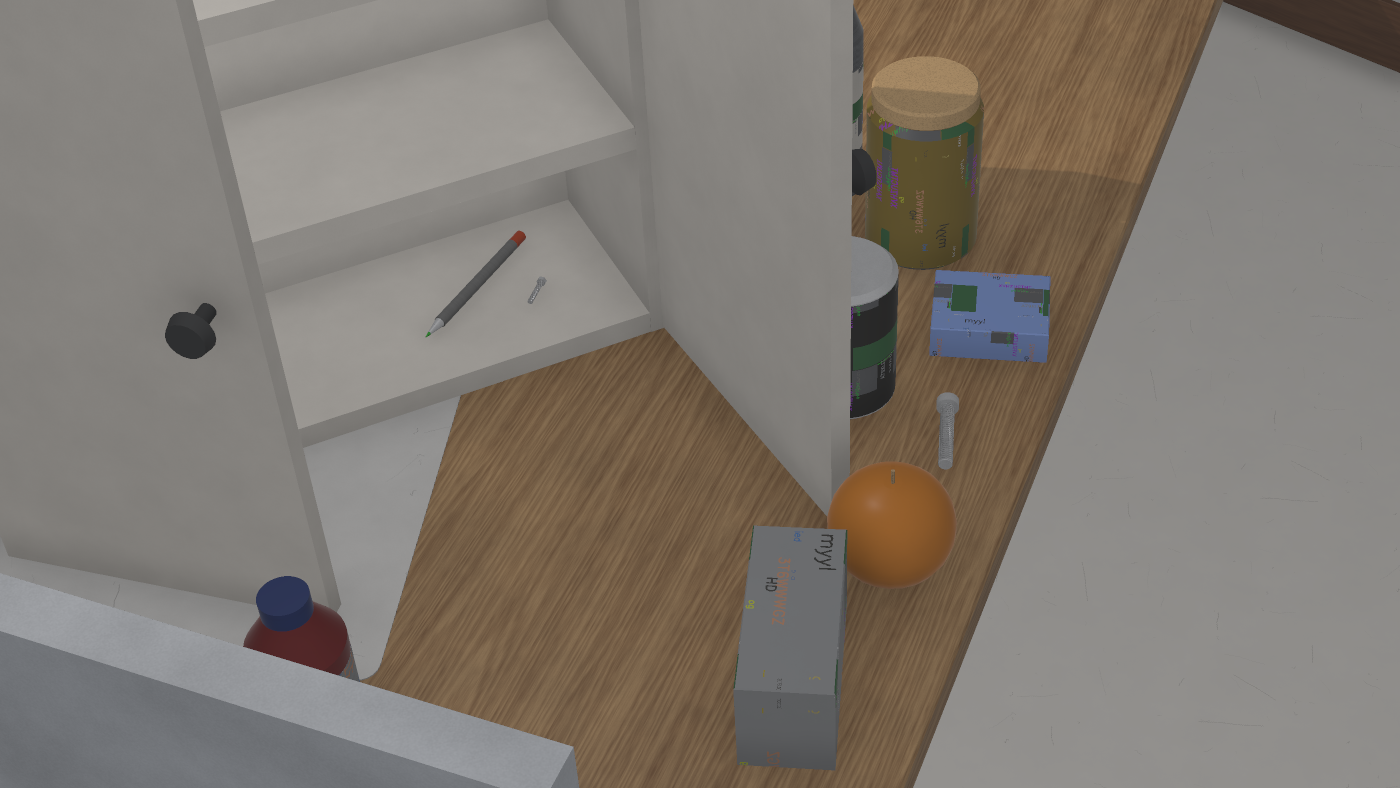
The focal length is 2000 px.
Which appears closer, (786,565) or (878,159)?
(786,565)

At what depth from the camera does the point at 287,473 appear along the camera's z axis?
3.867ft

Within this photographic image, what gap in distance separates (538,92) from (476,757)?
2.869ft

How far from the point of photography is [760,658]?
113.8 centimetres

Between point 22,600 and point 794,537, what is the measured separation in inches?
25.54

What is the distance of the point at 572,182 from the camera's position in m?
1.532

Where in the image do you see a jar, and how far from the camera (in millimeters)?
(924, 161), 1431 millimeters

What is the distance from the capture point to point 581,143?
1.332 m

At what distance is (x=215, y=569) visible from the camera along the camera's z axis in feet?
4.143

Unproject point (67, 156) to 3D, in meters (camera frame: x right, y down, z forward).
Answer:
(-0.334, -0.125, 1.054)

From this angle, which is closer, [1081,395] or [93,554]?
[93,554]

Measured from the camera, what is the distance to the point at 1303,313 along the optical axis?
8.022ft

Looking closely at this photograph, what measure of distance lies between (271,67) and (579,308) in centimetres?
27.6

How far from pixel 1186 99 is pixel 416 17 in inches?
65.19

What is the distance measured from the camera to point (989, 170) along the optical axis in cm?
159.4

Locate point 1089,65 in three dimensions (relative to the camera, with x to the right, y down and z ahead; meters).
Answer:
(0.332, -0.280, 1.700)

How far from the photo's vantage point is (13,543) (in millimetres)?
1307

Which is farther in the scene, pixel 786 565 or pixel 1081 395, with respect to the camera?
pixel 1081 395
